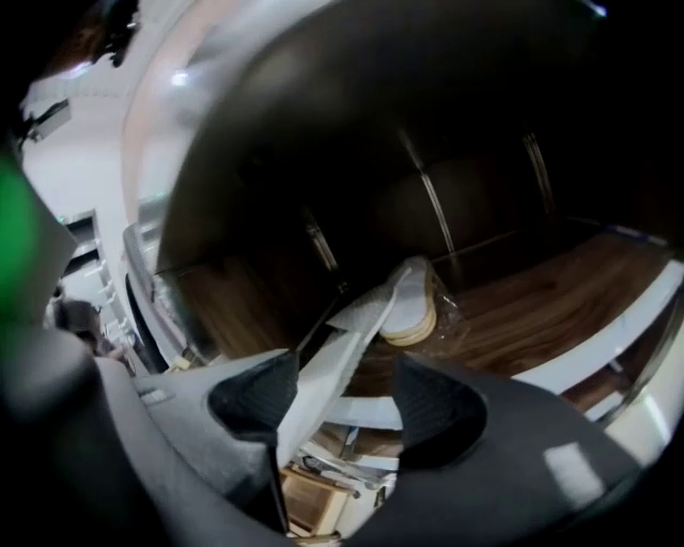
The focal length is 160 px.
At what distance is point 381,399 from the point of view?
13.9 cm

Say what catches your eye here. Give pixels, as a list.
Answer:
- white slipper (398, 302)

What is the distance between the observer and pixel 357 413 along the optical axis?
0.456 ft

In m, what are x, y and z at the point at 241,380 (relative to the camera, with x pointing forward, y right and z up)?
(0.048, -0.038, -0.040)

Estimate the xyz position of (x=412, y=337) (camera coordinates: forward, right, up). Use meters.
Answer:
(0.185, 0.084, -0.079)

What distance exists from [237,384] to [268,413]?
2.9 cm

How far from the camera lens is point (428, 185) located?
35.0 centimetres

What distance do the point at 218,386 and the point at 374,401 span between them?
0.156 metres

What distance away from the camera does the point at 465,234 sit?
1.209 feet

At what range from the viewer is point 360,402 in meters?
0.147

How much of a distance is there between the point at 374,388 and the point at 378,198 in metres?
0.403

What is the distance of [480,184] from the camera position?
31.0 centimetres

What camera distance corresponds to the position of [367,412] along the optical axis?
13.5 cm

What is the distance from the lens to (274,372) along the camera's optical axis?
0.215 ft
